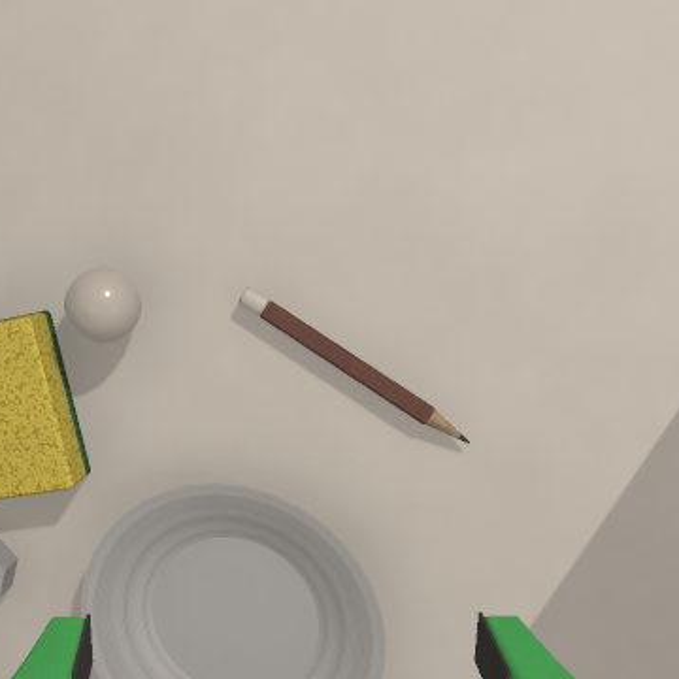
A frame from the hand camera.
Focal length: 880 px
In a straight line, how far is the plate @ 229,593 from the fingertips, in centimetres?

It measures 34.5 cm.

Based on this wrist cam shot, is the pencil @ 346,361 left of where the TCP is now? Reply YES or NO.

NO.

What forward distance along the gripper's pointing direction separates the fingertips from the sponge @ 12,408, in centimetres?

30.8 cm along the approach axis.

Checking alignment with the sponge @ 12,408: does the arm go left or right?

Should be left.

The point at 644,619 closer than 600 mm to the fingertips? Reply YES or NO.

YES.

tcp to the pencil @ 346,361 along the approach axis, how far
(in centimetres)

Roughly 28.7 cm ahead of the tips.

